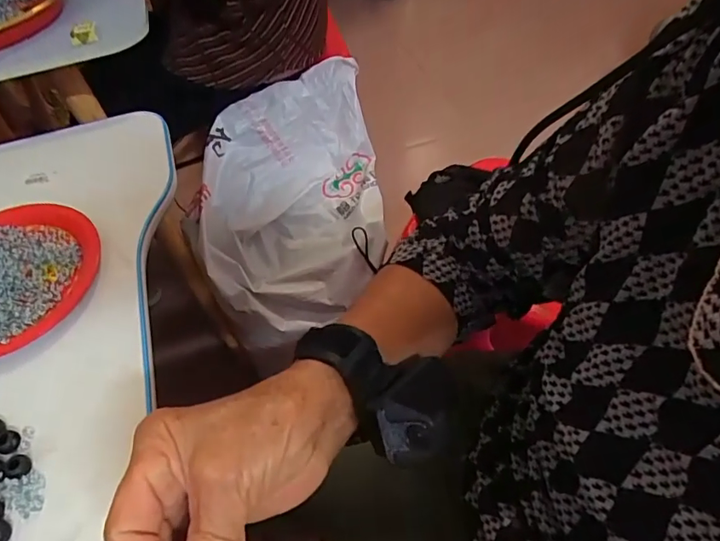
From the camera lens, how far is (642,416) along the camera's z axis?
24.5 centimetres

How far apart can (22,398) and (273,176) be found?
0.65 m

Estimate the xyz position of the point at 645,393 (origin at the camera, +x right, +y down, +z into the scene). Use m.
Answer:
(0.128, 0.056, 0.245)

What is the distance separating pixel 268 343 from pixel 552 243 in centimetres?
62.7

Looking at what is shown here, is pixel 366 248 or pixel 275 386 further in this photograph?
pixel 366 248

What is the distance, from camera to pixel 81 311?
1.245 ft

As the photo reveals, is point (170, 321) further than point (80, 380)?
Yes

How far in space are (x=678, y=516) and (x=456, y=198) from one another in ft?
1.92

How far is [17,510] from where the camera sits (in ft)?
0.93

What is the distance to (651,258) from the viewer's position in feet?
0.79

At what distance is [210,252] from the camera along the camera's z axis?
2.658ft

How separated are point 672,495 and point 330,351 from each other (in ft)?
0.52

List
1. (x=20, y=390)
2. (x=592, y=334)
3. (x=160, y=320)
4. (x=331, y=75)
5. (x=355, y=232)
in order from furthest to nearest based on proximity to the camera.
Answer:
(x=160, y=320)
(x=331, y=75)
(x=355, y=232)
(x=20, y=390)
(x=592, y=334)

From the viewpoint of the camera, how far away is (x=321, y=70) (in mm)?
906

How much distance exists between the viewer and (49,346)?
35.2 centimetres

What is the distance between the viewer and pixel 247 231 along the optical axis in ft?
2.82

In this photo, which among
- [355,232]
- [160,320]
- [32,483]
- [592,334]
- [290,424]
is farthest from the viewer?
[160,320]

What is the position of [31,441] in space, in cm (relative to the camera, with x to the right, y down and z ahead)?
(-22.4, 11.7, 31.1)

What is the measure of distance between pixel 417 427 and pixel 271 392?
0.220 feet

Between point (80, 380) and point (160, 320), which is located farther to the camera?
point (160, 320)

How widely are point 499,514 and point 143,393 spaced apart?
9.87 inches

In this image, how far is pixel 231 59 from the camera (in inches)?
32.39

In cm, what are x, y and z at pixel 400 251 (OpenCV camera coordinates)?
(2.7, -1.4, 35.5)
